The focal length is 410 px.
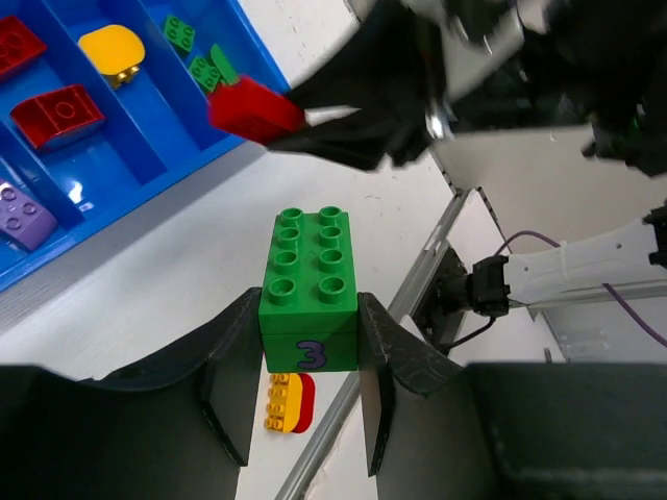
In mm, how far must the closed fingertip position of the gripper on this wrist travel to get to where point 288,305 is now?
20

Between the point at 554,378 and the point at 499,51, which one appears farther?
the point at 499,51

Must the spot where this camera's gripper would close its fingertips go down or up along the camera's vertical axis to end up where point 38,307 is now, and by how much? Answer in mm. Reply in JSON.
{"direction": "down", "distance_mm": 27}

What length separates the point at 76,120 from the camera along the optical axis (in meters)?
0.34

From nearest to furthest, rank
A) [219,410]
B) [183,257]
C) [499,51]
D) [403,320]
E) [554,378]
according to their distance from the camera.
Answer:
[554,378] → [219,410] → [499,51] → [183,257] → [403,320]

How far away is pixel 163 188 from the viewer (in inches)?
12.93

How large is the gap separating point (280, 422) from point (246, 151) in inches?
12.37

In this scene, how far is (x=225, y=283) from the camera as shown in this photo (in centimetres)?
44.5

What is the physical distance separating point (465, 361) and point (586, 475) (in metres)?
0.77

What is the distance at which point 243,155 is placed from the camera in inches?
19.52

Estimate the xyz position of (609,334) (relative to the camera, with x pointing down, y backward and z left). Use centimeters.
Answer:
(20.2, -101.1, -70.8)

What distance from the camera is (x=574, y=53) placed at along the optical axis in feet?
0.66

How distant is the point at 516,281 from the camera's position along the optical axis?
576 mm

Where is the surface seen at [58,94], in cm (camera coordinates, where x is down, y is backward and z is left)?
(-12.9, -32.6, 21.5)

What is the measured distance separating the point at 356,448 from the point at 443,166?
1.968 feet

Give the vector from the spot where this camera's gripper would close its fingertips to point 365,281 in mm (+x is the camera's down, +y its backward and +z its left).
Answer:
(24, -451, -63)

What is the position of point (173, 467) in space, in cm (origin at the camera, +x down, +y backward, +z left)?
(3.5, -6.6, 2.5)

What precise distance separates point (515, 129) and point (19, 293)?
38.1cm

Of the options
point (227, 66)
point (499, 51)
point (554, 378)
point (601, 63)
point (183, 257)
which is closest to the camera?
point (554, 378)

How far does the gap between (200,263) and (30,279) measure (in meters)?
0.15

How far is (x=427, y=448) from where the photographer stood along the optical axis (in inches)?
2.16

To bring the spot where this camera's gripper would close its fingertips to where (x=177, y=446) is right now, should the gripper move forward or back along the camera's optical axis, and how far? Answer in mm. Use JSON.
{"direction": "back", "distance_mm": 85}

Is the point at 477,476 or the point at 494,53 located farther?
the point at 494,53

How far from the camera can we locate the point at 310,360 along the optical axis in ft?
0.47

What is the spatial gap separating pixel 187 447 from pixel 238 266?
400 millimetres

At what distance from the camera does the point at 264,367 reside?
451 millimetres

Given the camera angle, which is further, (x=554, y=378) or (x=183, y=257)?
(x=183, y=257)
